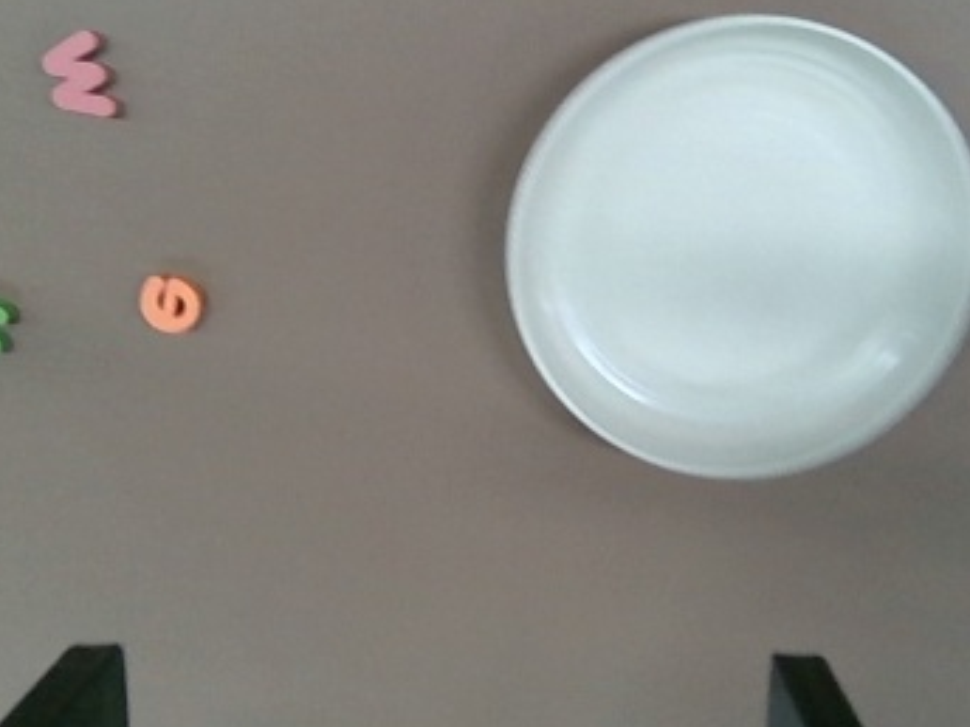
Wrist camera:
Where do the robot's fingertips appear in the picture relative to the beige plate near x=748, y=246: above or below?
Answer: The robot's fingertips appear below the beige plate near x=748, y=246 in the picture.
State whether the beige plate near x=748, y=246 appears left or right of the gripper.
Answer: right
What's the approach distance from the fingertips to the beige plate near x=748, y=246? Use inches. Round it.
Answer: About 13 inches along the axis.
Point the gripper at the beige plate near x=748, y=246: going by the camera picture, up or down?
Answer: I'd say up.
